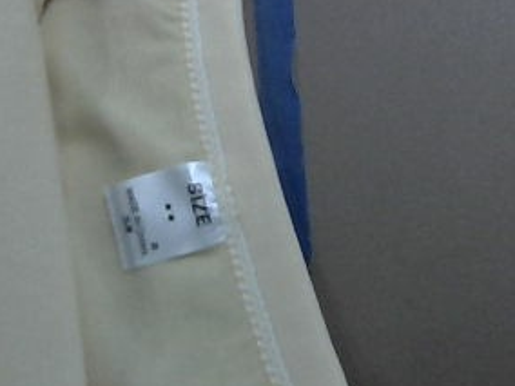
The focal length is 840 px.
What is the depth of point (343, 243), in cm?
19.3
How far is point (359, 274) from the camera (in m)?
0.190
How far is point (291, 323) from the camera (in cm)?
18.4
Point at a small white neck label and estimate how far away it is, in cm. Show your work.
Position in the image: (164, 212)
Opposite edges: (113, 229), (216, 200)
Size in the image = sqrt((216 - 113)^2 + (229 - 200)^2) = 107 px
Real size ≈ 2.6 cm
Depth = focal length * real size / size in the image = 840 * 2.6 / 107 = 20.4 cm
